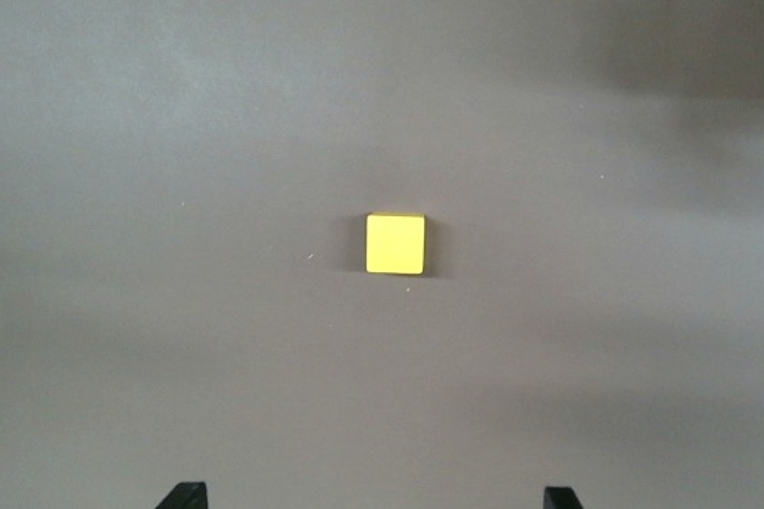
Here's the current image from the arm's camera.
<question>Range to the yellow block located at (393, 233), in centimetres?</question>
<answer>49.5cm</answer>
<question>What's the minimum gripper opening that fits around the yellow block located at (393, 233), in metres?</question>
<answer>0.050m</answer>
